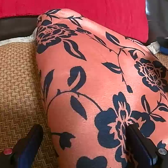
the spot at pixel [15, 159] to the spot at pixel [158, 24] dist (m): 0.86
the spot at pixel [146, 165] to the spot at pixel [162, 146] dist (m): 0.05
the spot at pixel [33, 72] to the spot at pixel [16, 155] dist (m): 0.16
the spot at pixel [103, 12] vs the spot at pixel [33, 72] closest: spot at pixel [33, 72]
